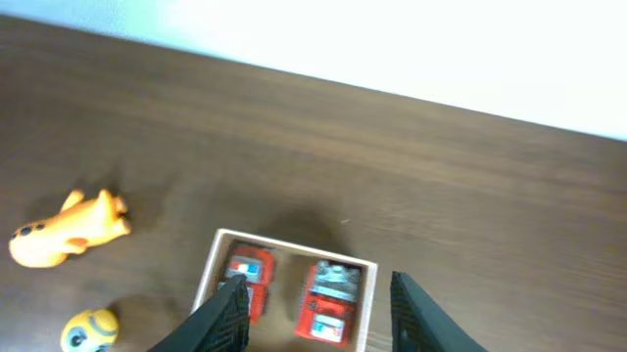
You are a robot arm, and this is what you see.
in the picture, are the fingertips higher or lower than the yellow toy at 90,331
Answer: Higher
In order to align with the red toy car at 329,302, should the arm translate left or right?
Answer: Right
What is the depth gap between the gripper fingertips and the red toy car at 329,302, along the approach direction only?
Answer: ~21.4 centimetres
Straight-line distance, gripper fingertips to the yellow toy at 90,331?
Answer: ~42.2 centimetres
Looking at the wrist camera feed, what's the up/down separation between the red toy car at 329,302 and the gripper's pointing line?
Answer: Down 23.0 centimetres
